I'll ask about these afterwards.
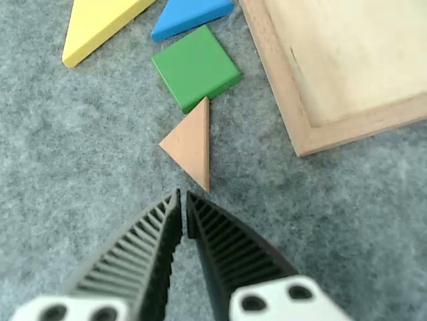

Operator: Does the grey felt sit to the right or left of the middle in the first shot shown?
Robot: right
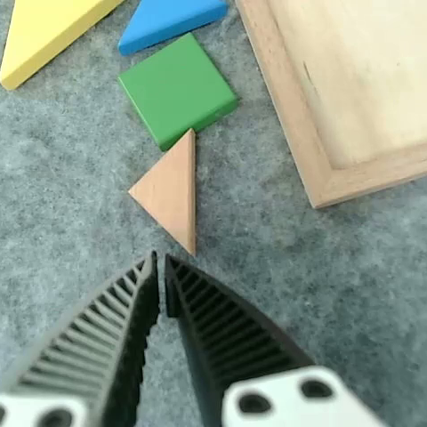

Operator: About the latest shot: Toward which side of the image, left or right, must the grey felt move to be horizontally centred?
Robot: right
